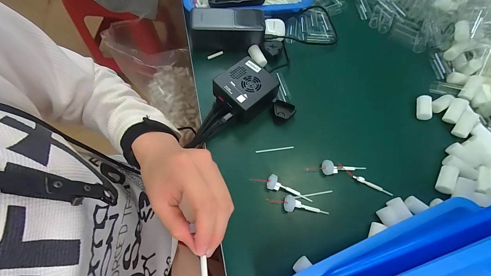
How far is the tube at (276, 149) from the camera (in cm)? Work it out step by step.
Opposite edges: (255, 152), (294, 147)
True size ≈ 6.1 cm
Size in pixels = √((294 - 255)² + (152 - 147)²) = 39 px
Focal length ≈ 220 px
Depth = focal length · true size / size in pixels = 220 · 6.1 / 39 = 34.4 cm
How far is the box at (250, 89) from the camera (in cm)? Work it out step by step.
Opposite edges: (224, 71), (267, 107)
True size ≈ 9.0 cm
Size in pixels = √((267 - 224)² + (107 - 71)²) = 56 px
Depth = focal length · true size / size in pixels = 220 · 9.0 / 56 = 35.4 cm
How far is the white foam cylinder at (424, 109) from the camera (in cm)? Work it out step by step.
Opposite edges: (424, 95), (424, 120)
True size ≈ 4.4 cm
Size in pixels = 120 - 95 = 25 px
Depth = focal length · true size / size in pixels = 220 · 4.4 / 25 = 38.7 cm
